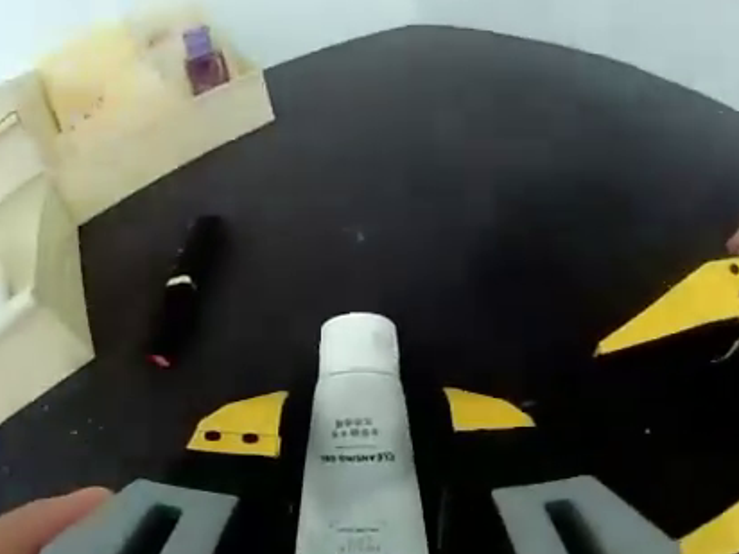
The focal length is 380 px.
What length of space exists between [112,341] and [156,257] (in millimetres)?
67

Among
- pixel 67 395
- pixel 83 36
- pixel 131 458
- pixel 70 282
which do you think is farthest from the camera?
pixel 83 36

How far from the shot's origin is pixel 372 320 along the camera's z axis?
13.7 cm

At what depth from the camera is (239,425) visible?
0.088 metres

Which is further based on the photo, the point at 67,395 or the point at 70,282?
the point at 70,282

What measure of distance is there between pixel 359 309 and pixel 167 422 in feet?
0.329

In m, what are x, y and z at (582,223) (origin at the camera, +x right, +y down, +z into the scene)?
(0.115, -0.026, 0.181)

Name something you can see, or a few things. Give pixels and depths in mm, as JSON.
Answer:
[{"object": "cream wooden organiser", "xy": [135, 110], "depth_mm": 291}, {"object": "black tabletop", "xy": [530, 190], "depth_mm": 206}, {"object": "black lipstick-like stick", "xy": [180, 289], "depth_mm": 177}, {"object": "small purple bottle", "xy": [203, 61], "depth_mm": 282}]

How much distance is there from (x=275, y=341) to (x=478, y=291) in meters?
0.092

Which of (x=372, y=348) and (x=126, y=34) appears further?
(x=126, y=34)

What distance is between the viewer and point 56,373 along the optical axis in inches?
6.01

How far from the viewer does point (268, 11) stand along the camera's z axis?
433mm

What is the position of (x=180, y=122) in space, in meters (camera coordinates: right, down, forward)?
(-0.163, -0.128, 0.277)

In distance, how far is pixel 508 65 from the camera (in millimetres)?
362

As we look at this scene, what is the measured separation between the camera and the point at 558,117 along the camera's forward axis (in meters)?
0.263

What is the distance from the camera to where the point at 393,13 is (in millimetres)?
553

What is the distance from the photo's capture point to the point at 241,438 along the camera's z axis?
8.3 cm

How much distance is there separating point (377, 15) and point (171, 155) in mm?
465
